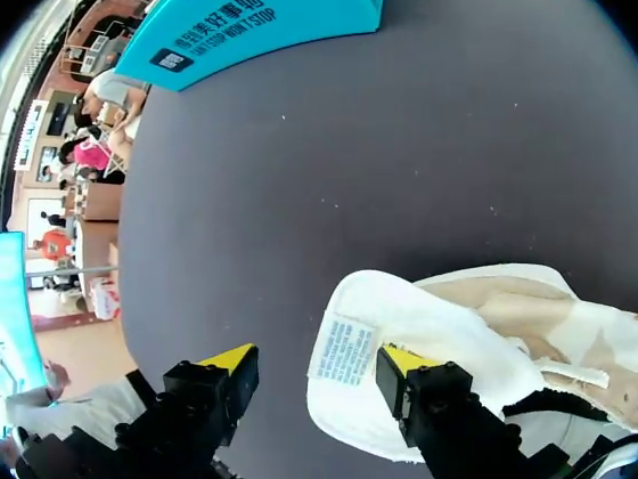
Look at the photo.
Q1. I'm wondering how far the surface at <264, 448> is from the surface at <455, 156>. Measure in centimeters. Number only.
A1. 37.1

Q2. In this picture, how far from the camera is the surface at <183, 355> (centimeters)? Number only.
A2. 29.1

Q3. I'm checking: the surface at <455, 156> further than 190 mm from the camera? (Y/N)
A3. N

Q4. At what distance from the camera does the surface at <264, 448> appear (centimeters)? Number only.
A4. 21.9

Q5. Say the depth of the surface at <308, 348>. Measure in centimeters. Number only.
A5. 18.7

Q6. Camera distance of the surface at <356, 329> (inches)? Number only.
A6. 4.6

